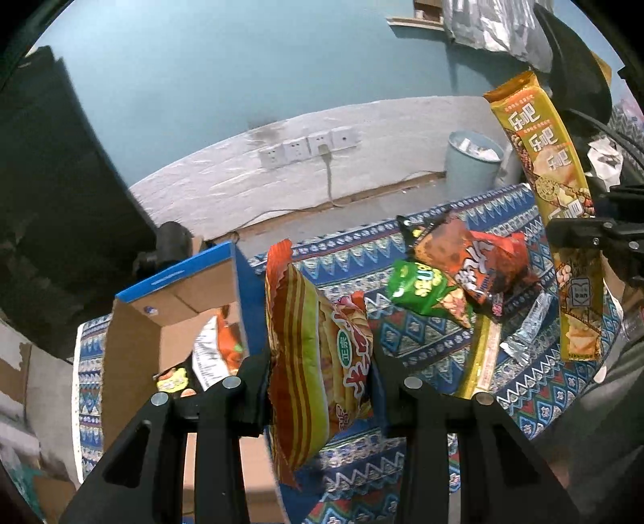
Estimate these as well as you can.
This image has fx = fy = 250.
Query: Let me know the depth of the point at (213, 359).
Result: Approx. 10.1 inches
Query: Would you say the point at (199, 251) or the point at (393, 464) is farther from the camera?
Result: The point at (199, 251)
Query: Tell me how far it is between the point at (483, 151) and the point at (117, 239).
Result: Approx. 52.0 inches
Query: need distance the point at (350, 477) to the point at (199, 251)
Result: Approx. 34.6 inches
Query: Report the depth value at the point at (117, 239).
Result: Approx. 23.3 inches
